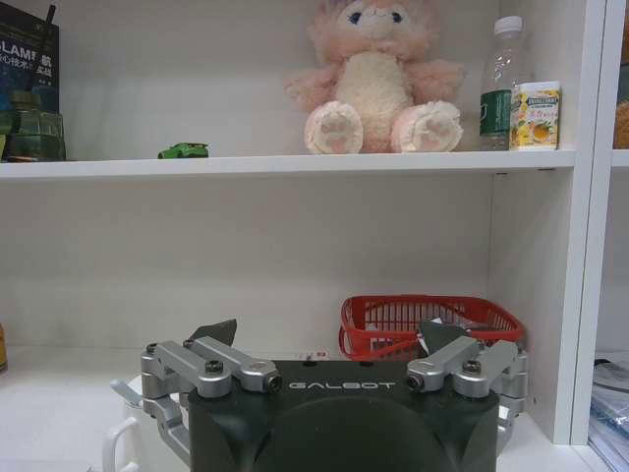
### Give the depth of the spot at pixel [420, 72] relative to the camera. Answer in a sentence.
Relative to the camera, the spot at pixel [420, 72] sits at a depth of 53.9cm.

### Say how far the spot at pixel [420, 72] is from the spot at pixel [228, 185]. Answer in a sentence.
The estimated distance from the spot at pixel [228, 185] to the spot at pixel [420, 72] is 36.7cm.

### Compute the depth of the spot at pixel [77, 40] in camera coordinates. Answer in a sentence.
The camera is separated from the spot at pixel [77, 40] by 68.9cm.

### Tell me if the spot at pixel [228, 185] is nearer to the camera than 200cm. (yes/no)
Yes

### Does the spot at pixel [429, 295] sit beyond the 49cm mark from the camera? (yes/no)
Yes

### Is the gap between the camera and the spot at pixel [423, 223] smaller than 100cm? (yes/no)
Yes

